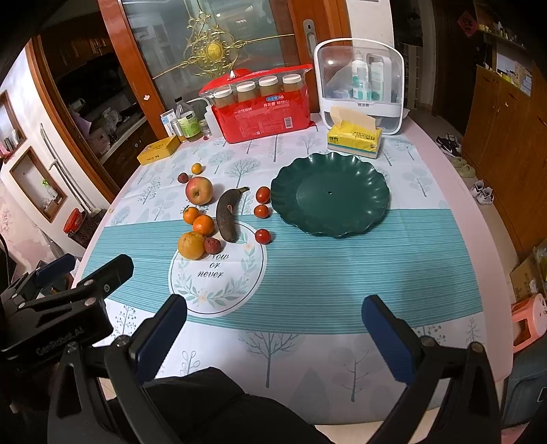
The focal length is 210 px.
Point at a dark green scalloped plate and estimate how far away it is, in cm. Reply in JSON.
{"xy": [333, 195], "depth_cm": 41.1}
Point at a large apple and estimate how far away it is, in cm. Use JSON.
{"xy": [198, 187], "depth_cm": 44.5}
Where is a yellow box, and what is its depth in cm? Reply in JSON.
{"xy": [162, 148], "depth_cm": 69.2}
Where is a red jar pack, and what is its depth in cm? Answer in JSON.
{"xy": [270, 110], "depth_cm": 54.2}
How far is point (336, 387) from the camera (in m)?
0.22
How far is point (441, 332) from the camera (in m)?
0.22
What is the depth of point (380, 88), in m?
0.43
